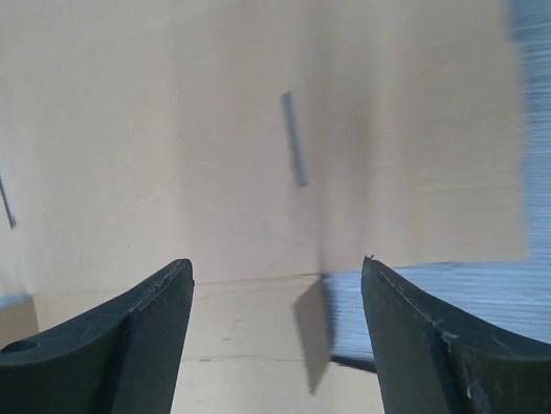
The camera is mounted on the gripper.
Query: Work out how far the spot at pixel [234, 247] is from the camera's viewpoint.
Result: 0.291 meters.
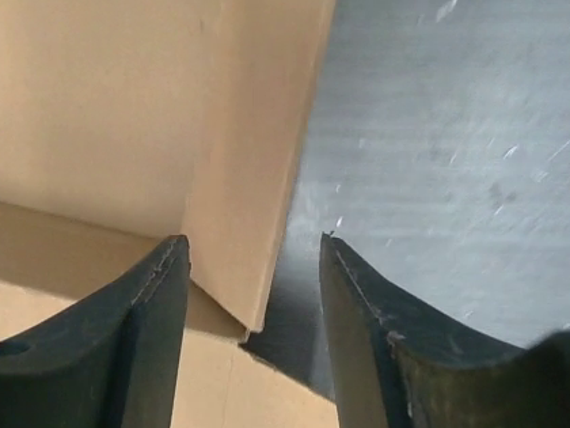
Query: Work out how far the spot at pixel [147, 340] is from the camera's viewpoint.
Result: 0.096 meters.
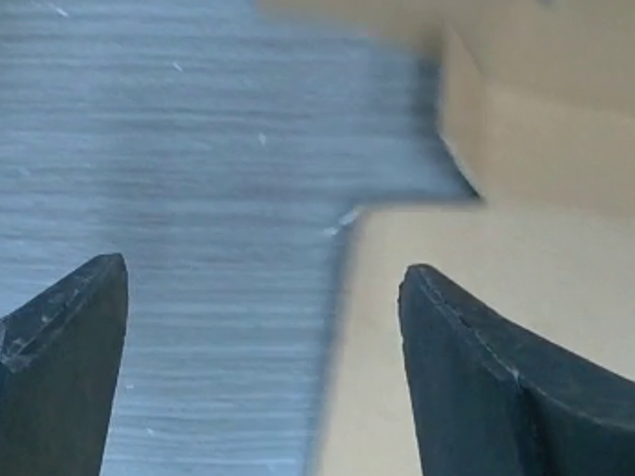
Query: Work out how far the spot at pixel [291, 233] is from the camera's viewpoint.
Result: 0.343 meters.
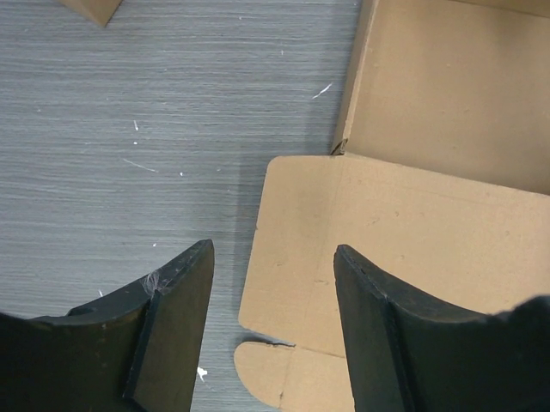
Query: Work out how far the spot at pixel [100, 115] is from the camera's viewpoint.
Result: 0.332 meters.
